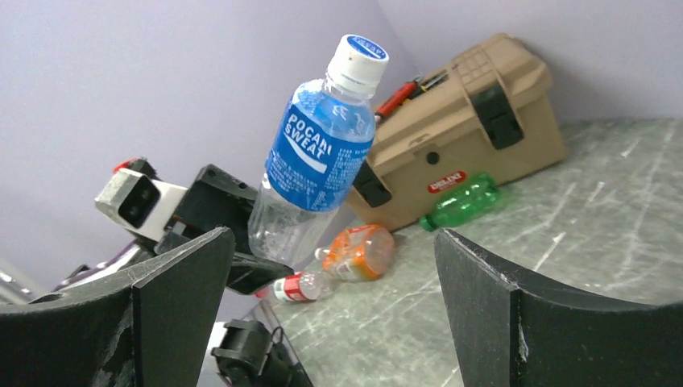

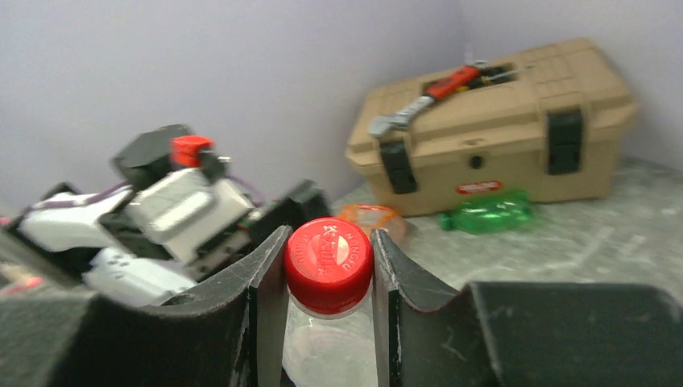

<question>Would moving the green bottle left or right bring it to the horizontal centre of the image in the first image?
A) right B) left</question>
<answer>B</answer>
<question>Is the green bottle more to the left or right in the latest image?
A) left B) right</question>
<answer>B</answer>
